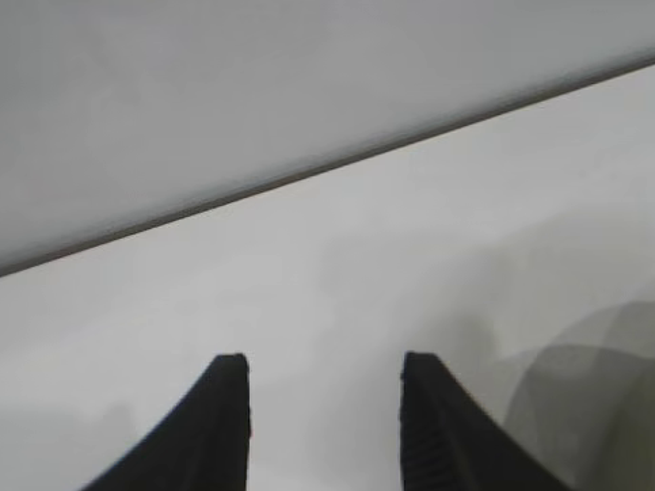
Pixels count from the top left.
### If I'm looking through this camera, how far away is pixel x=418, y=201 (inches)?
13.3

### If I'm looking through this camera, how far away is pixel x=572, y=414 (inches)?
12.5

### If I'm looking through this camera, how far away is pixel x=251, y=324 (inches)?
11.5

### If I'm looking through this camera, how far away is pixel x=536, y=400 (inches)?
12.4

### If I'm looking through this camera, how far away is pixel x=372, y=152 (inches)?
13.7

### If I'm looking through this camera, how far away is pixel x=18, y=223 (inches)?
10.4

